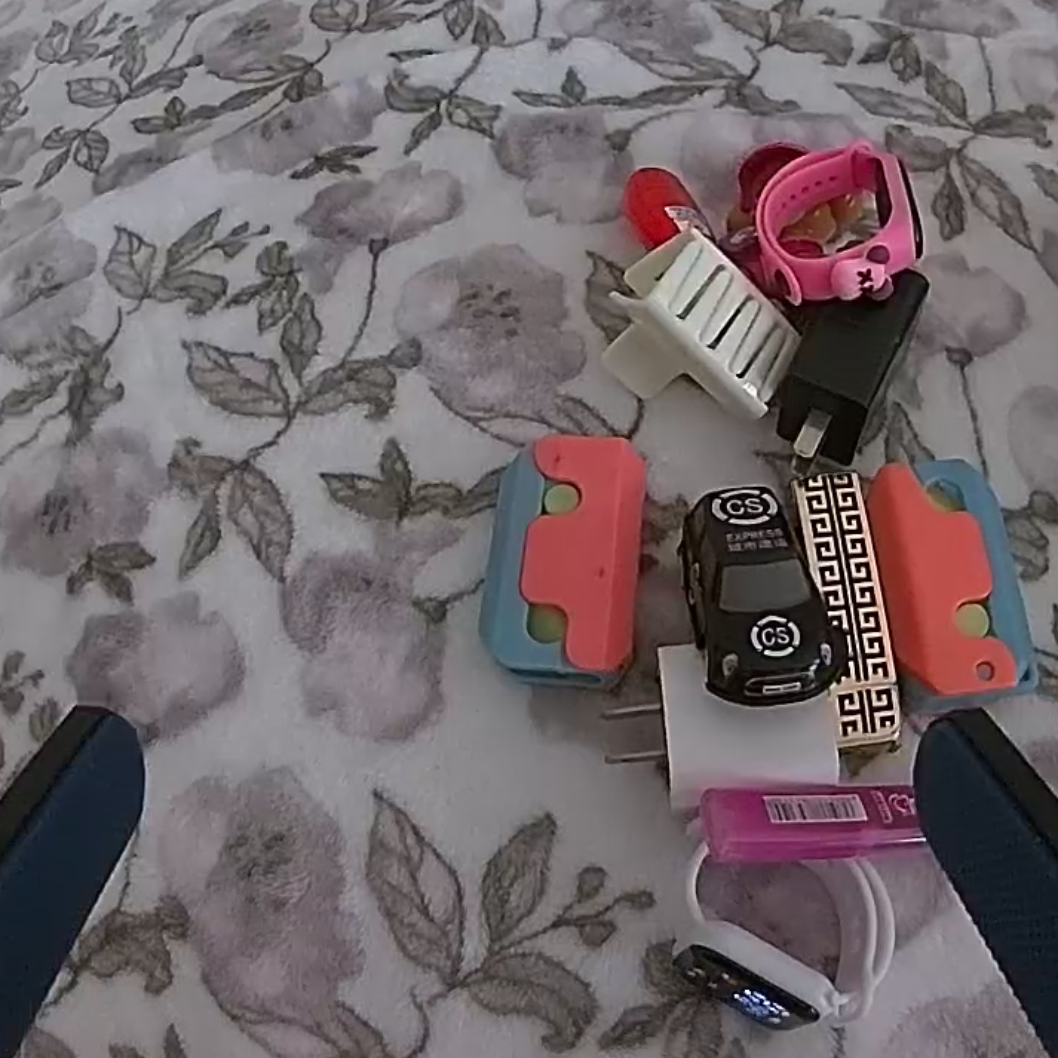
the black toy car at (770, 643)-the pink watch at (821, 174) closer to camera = The black toy car.
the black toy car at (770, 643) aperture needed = 1.2 in.
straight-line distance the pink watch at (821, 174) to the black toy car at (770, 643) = 6.1 in.
